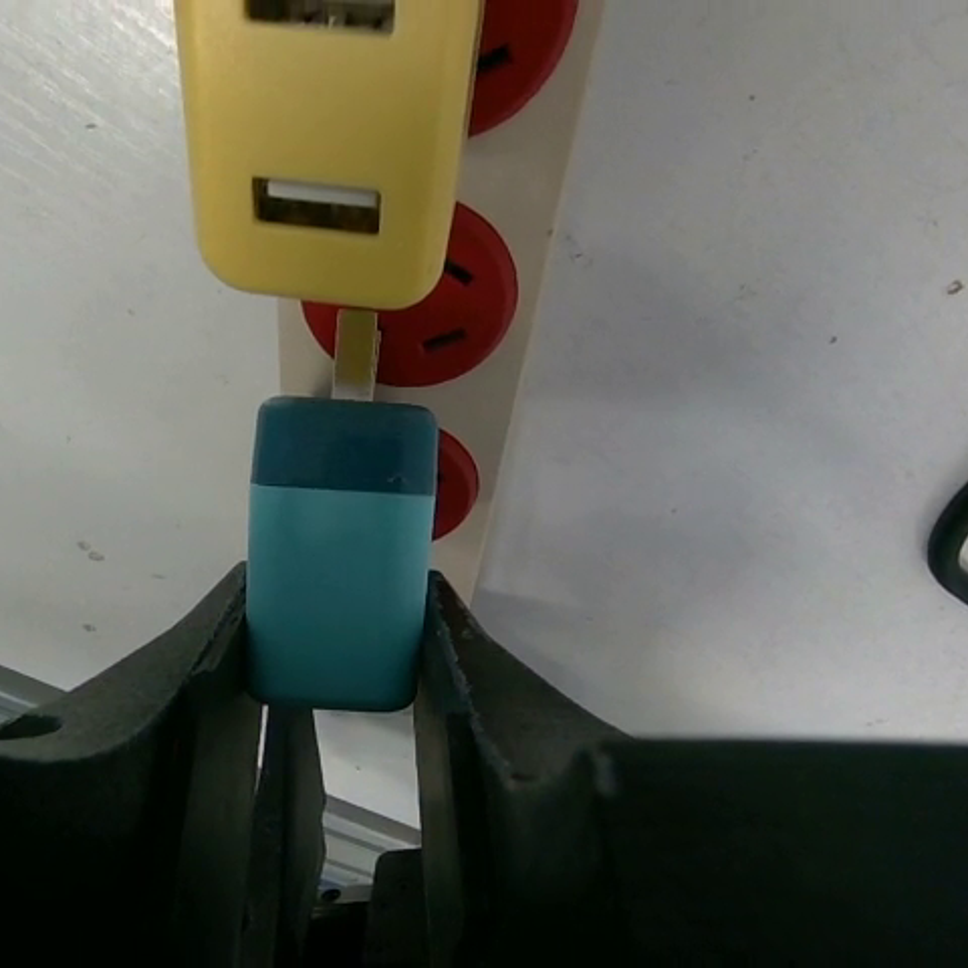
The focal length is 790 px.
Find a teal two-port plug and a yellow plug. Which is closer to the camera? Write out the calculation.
Teal two-port plug: at (345, 468), depth: about 11.4 cm
Yellow plug: at (327, 105), depth: about 6.8 cm
Depths: 6.8 < 11.4
Answer: yellow plug
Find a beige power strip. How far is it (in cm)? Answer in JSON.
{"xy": [515, 162], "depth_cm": 12.3}
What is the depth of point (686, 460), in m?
0.193
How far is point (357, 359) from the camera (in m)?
0.126
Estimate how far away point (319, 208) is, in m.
0.077
